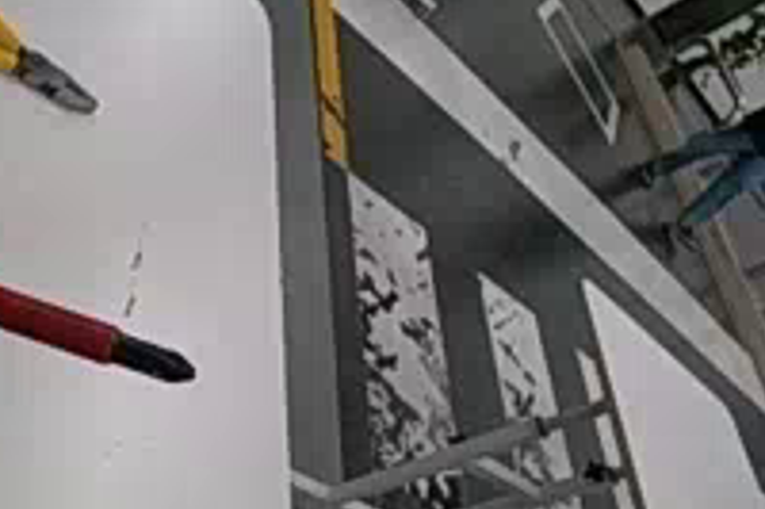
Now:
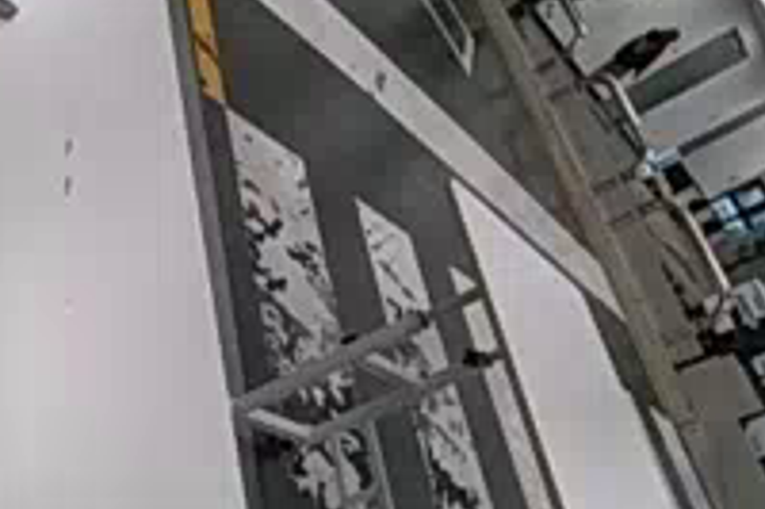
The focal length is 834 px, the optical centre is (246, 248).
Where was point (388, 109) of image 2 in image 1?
[520, 178]
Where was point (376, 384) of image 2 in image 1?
[487, 488]
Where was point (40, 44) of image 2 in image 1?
[121, 139]
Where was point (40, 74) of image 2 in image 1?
[116, 174]
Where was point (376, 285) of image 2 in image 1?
[495, 366]
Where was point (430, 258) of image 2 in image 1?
[555, 340]
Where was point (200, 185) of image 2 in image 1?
[314, 252]
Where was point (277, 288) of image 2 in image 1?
[386, 366]
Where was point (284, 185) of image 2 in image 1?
[403, 256]
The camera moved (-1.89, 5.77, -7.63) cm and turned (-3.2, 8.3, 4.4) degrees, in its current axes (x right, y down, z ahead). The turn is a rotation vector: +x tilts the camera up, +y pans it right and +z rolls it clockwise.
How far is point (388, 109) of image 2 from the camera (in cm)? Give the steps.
Match in image 1: (520, 178)
Lens distortion: small
Corrected for the turn = (520, 178) rotated by (3.2, -8.3, -4.4) degrees = (385, 118)
Disparity in y = 118 - 109 = 9 px, too small to triangulate
Depth ≈ 395.6 cm
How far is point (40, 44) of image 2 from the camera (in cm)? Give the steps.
Match in image 1: (121, 139)
Lens distortion: small
Corrected for the turn = (121, 139) rotated by (3.2, -8.3, -4.4) degrees = (-18, 102)
Disparity in x = -18 - 40 = -58 px
Pixels from centre = -18 - 246 = -264 px
Depth = (focal length * move right - pixels from centre * move ahead) / disparity = (834 * (-1.89) - (-264) * (-7.63)) / (-58) = (-1576.26 - 2014.32) / (-58) = -3590.58 / (-58) = 61.9 cm
